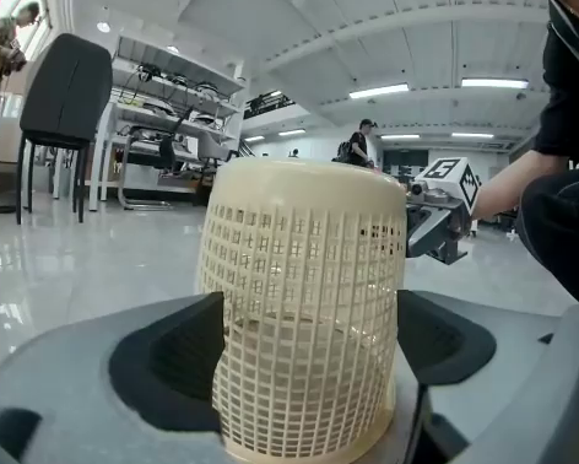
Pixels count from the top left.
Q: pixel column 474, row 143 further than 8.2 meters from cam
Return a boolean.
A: false
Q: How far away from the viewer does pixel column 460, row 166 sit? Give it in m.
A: 0.19 meters
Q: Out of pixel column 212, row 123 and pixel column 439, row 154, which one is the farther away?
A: pixel column 439, row 154
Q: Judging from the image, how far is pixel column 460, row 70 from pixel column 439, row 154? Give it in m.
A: 3.95 meters
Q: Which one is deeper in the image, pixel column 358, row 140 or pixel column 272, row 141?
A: pixel column 272, row 141
